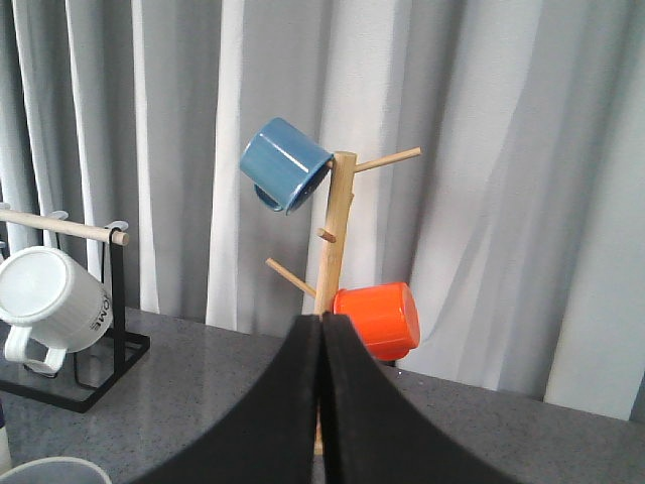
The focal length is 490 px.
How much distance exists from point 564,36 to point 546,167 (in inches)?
5.13

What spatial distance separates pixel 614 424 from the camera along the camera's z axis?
585mm

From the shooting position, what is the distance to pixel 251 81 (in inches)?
22.40

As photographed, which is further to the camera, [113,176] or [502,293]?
[113,176]

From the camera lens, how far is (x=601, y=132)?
528mm

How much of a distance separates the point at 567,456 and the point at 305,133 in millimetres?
456

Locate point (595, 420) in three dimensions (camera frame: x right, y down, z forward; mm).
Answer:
(324, 224, 588)

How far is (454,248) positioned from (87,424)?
427mm

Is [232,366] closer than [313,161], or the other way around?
[313,161]

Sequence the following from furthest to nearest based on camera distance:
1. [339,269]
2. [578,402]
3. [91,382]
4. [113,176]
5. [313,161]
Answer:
[113,176] → [578,402] → [91,382] → [339,269] → [313,161]

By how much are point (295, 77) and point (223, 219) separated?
0.198 m

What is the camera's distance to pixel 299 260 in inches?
25.70

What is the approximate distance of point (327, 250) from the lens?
486 millimetres

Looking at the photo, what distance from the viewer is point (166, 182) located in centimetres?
66.0

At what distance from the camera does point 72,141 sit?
27.19 inches

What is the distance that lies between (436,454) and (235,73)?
0.553 m

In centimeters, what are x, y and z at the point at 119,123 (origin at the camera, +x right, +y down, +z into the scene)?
(-26.8, -14.3, 67.0)

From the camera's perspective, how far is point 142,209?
2.189 ft

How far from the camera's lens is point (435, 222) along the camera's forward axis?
0.574 meters

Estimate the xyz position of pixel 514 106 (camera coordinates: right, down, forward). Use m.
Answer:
(0.195, -0.124, 0.499)

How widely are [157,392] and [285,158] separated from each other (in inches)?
11.97

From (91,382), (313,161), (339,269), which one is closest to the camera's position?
(313,161)

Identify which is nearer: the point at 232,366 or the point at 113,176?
the point at 232,366
